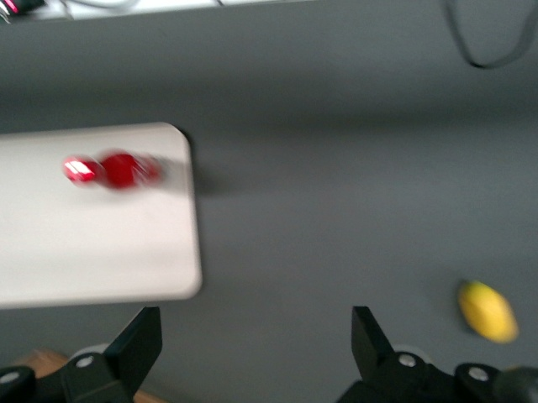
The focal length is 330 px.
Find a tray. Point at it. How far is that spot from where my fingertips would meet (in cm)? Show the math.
Where the fingertips would meet: at (252, 313), depth ≈ 15.5 cm
Tray: at (109, 251), depth ≈ 50.9 cm
Ahead = object depth - fingertip depth = 50.9 - 15.5 = 35.4 cm
Right of the fingertips ≈ -24.8 cm
Down from the fingertips ≈ 2.5 cm
Total distance = √(ahead² + right² + down²) = √(35.4² + (-24.8)² + 2.5²) = 43.3 cm
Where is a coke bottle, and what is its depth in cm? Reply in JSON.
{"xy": [118, 170], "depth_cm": 33.7}
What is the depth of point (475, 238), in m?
0.50
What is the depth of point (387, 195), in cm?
49.6
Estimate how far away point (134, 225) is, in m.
0.51
